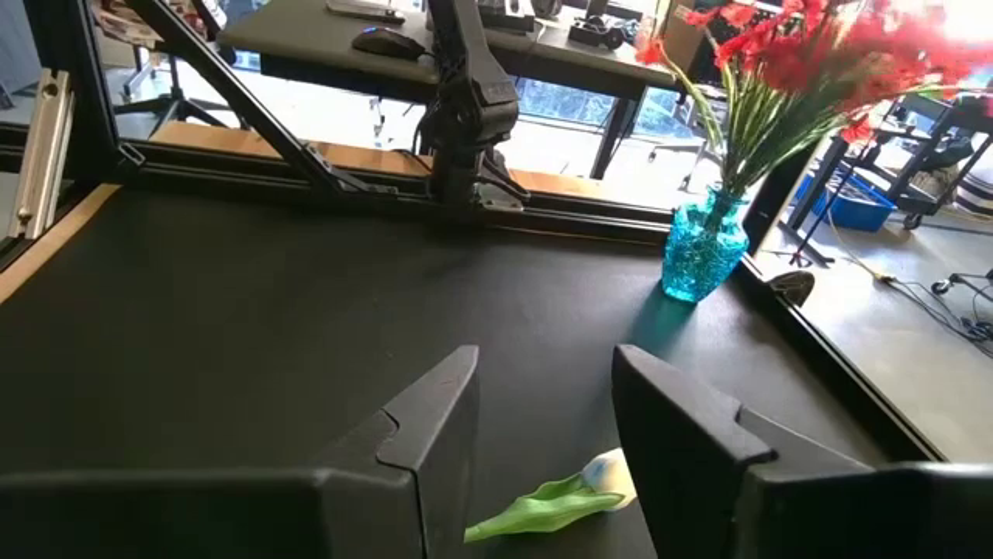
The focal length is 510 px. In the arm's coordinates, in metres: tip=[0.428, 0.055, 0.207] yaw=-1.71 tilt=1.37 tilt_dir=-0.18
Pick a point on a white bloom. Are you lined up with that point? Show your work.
White bloom: at (605, 472)
Spot straight below the gripper: below the picture
Error right in the picture ~ 0.089 m
Error up in the picture ~ 0.120 m
Picture right, in the arm's axes = (cos(yaw), sin(yaw)) = (cos(-1.71), sin(-1.71)) = (-0.139, -0.990)
Picture up, in the arm's axes = (-sin(yaw), cos(yaw)) = (0.990, -0.139)
Move = error right * picture right + error up * picture up = 0.089 * (-0.139, -0.990) + 0.120 * (0.990, -0.139) = (0.106, -0.105) m
Goal = tip + move = (0.428, 0.055) + (0.106, -0.105) = (0.534, -0.050) m
Distance to move = sqrt(0.106**2 + (-0.105)**2) = 0.149 m
Lined up (within 0.02 m)? 0.149 >= 0.02, so no
